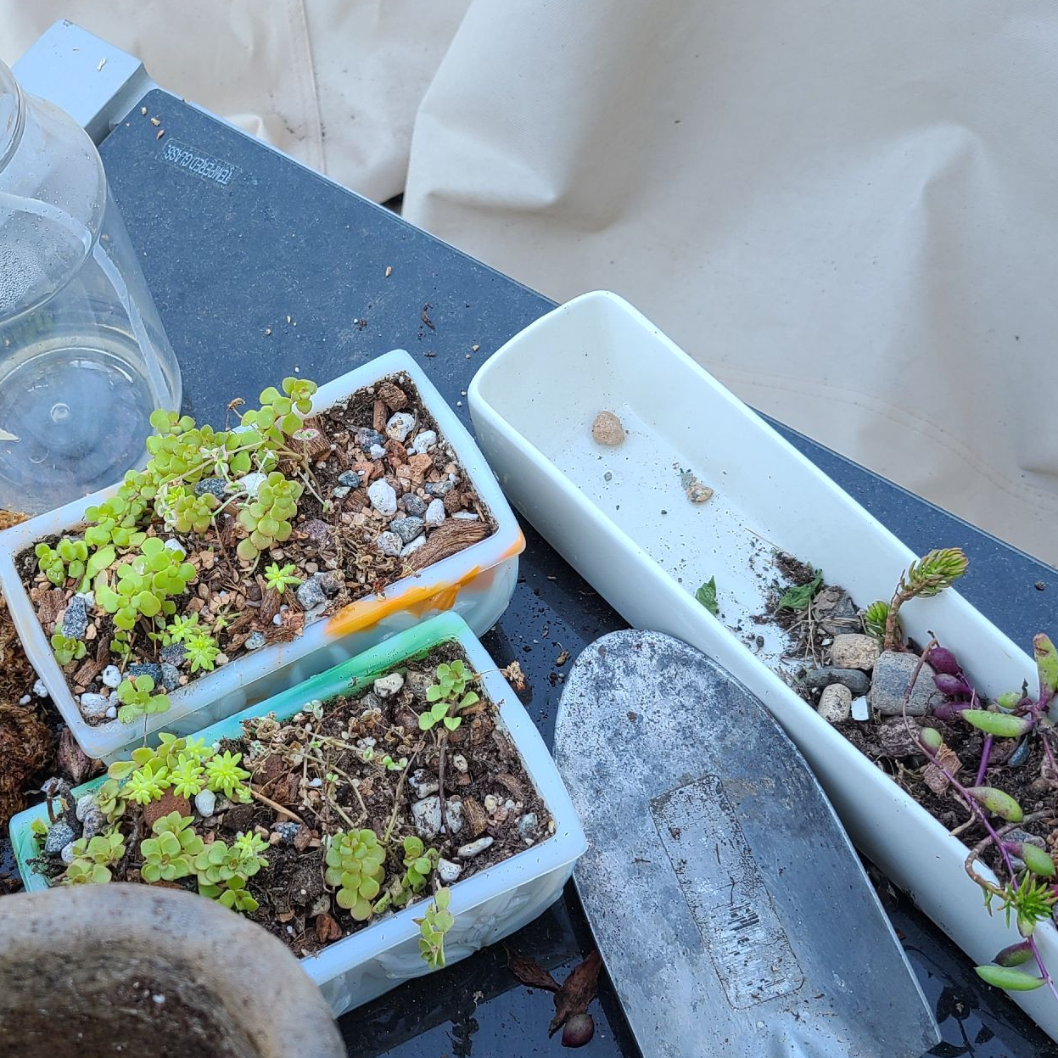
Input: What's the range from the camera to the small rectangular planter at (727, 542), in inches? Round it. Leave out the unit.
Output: 19
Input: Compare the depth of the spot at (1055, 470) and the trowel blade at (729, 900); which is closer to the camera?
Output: trowel blade at (729, 900)
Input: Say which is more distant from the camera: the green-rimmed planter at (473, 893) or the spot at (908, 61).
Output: spot at (908, 61)
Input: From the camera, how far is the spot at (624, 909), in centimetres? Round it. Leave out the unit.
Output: 43
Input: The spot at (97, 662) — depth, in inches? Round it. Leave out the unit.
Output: 17
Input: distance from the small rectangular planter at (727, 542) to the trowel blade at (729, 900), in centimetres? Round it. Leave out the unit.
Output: 11
